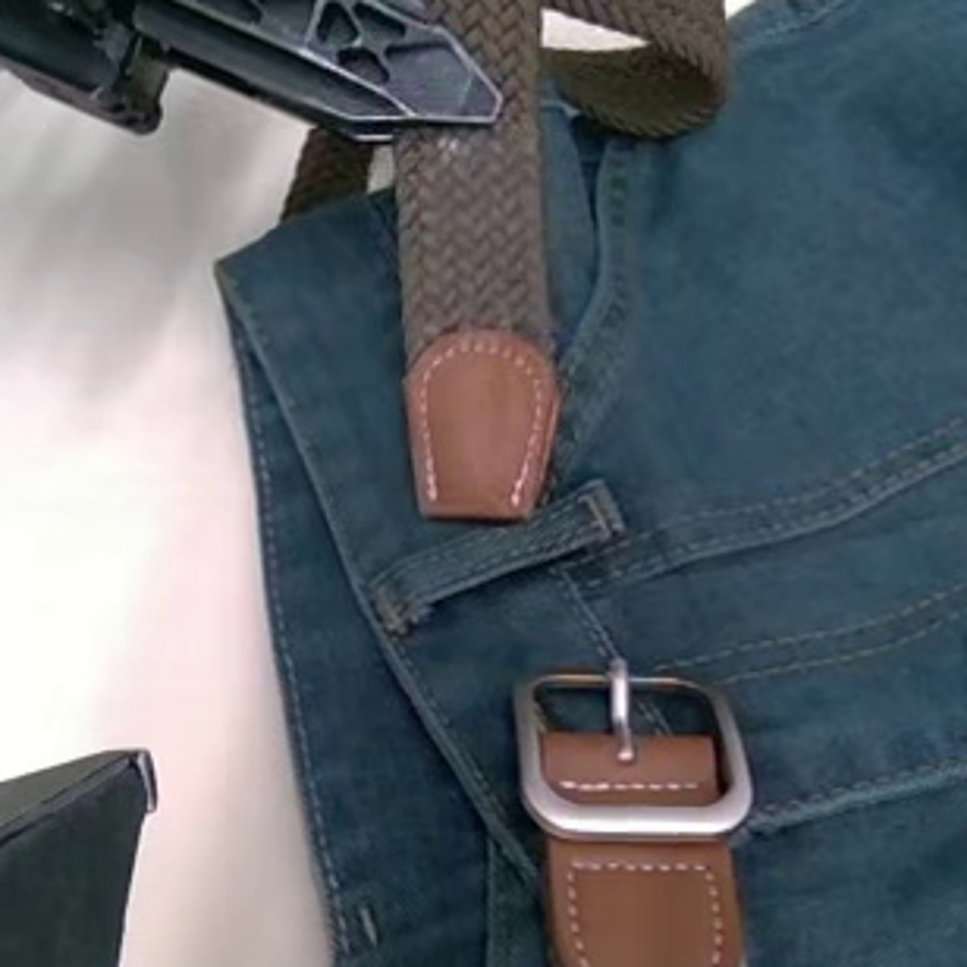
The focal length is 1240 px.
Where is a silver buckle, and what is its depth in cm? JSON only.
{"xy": [572, 821], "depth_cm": 20.7}
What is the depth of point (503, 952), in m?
0.210
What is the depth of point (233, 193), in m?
0.309
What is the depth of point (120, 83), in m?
0.231
